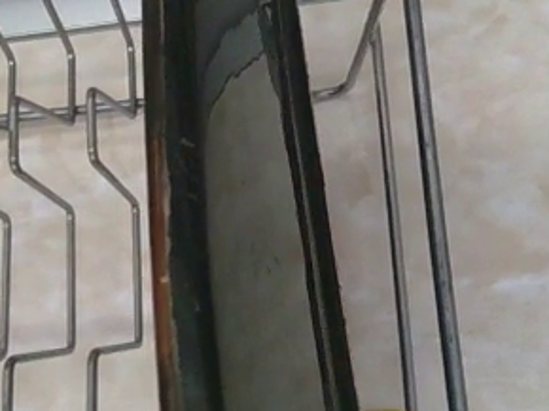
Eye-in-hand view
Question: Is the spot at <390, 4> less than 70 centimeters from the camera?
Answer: Yes.

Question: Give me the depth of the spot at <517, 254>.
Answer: About 29.6 centimeters from the camera.

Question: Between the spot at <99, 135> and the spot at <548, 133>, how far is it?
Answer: Somewhere around 19.0 centimeters.

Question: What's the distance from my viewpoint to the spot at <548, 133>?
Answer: Somewhere near 30.4 centimeters.

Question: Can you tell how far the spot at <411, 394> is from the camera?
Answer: The camera is 28.7 centimeters from the spot at <411, 394>.

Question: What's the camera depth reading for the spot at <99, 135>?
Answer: Roughly 32.5 centimeters.

